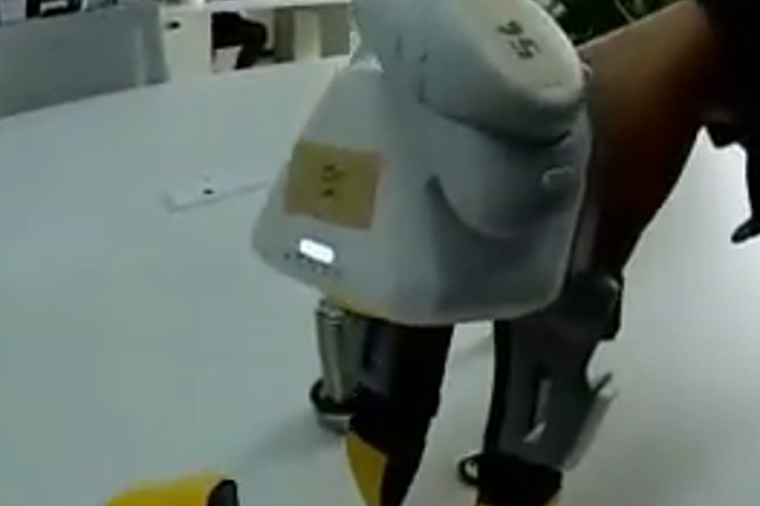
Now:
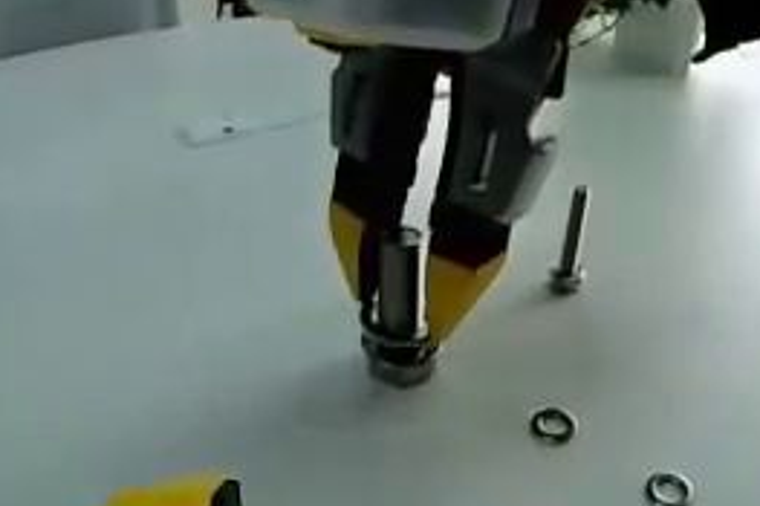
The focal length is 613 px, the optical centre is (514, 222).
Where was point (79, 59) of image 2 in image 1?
[75, 118]
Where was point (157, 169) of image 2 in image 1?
[147, 231]
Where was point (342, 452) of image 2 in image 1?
[302, 489]
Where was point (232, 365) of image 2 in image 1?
[211, 414]
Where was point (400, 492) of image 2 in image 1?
out of view
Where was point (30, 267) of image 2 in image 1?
[33, 327]
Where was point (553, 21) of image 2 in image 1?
moved
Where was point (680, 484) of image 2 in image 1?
out of view
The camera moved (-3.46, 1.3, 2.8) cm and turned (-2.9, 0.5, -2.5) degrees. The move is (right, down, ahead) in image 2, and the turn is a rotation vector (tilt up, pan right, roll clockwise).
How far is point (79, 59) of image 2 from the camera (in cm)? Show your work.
In image 1: (75, 118)
Lens distortion: too large to triangulate
Estimated depth ≈ 71.2 cm
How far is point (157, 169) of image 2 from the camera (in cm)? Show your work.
In image 1: (147, 231)
Lens distortion: too large to triangulate
Estimated depth ≈ 41.8 cm
